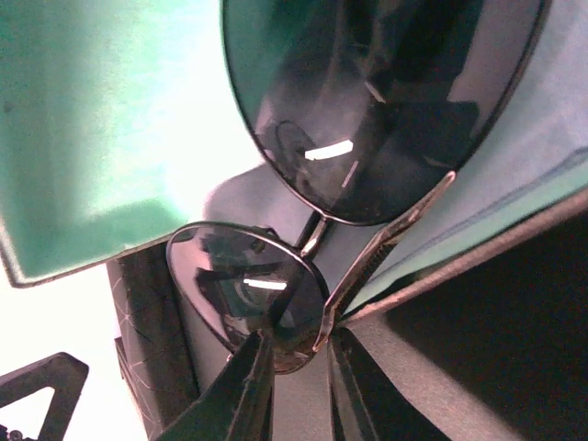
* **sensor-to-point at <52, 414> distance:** 15.2 cm.
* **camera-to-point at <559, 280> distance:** 6.3 cm.
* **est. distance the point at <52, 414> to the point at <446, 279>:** 16.9 cm.
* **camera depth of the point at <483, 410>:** 8.0 cm.
